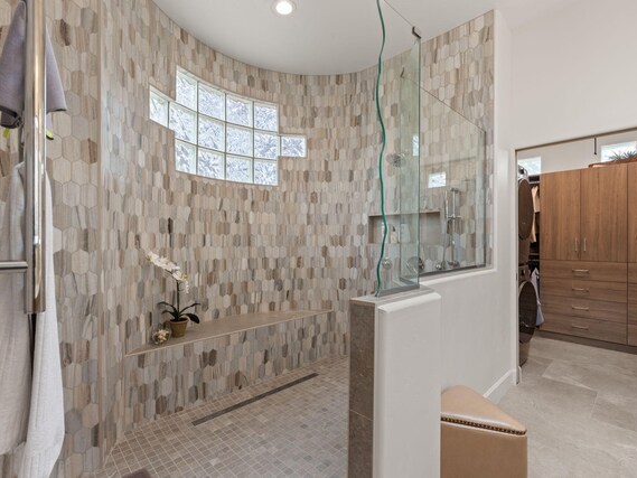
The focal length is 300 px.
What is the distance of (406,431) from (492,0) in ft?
10.3

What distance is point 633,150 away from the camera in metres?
3.81

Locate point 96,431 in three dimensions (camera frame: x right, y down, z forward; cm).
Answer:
(-118, 102, 155)

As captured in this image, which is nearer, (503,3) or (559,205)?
(503,3)

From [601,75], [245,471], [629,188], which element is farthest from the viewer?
[629,188]

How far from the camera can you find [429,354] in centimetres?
137

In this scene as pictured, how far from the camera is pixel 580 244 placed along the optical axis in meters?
3.88

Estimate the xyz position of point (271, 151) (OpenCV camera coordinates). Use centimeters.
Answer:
(-55, -99, 342)

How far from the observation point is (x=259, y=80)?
3.31 meters

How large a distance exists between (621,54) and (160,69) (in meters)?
3.54

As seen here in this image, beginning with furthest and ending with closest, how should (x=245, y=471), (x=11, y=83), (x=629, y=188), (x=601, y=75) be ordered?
(x=629, y=188), (x=601, y=75), (x=245, y=471), (x=11, y=83)

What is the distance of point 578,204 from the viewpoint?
12.8 ft

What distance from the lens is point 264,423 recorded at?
2071mm

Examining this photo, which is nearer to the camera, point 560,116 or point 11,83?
point 11,83

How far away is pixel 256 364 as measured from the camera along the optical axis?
268 centimetres

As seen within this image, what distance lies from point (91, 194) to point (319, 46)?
2.53 metres

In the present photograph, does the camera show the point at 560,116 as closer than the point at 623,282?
Yes

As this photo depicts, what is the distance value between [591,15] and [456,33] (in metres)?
0.95

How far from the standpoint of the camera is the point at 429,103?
2.35m

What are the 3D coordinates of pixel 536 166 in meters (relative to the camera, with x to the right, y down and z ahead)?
(3.14, -1.05, 4.59)

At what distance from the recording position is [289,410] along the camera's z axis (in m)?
2.26

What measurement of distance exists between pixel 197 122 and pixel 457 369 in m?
2.95

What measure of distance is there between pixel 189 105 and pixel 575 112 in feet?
10.7
